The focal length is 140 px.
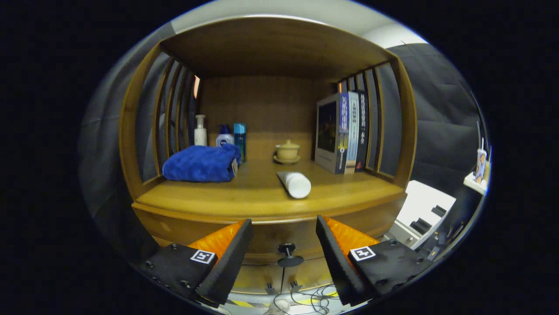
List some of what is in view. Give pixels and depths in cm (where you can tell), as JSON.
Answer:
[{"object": "countertop", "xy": [261, 192], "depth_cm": 25.7}, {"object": "white tube", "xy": [294, 183], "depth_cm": 22.3}, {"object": "black round knob", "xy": [288, 256]}, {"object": "white pump bottle", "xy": [200, 130], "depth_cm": 42.0}, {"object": "folded blue towel", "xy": [201, 163], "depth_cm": 27.4}, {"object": "saucer", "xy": [287, 161], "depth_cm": 45.5}]

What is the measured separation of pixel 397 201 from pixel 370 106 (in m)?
0.301

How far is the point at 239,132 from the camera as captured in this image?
43.6 cm

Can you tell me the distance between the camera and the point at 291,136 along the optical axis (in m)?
0.536

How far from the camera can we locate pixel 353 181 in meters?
0.310

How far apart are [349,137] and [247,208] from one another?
312 mm

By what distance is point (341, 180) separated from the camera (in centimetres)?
32.2

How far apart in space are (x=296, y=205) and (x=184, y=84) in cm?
48.3

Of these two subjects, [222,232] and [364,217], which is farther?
[364,217]

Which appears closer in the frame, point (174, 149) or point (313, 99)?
point (174, 149)

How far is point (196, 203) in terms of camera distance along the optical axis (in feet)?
0.652

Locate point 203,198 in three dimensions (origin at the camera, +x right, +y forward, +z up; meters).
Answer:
(-0.142, 0.218, -0.071)

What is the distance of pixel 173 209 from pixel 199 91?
1.606 ft

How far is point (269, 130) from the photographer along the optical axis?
517mm

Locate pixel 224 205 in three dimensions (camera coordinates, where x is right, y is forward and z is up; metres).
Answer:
(-0.095, 0.204, -0.076)

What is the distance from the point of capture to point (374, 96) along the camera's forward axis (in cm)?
31.1

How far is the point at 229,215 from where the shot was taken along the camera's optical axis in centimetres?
17.7
